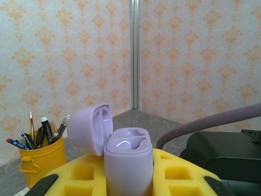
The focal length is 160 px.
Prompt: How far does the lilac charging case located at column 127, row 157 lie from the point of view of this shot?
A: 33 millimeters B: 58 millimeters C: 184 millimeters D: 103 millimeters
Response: B

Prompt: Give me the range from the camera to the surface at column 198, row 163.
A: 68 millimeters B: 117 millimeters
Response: B

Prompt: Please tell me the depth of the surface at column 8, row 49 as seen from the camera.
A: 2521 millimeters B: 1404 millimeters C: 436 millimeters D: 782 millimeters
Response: C

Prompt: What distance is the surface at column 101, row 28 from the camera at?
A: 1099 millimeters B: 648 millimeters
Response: B

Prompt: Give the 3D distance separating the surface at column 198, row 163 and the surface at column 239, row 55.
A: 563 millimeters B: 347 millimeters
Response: A

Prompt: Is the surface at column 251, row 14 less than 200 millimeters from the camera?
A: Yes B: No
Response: B

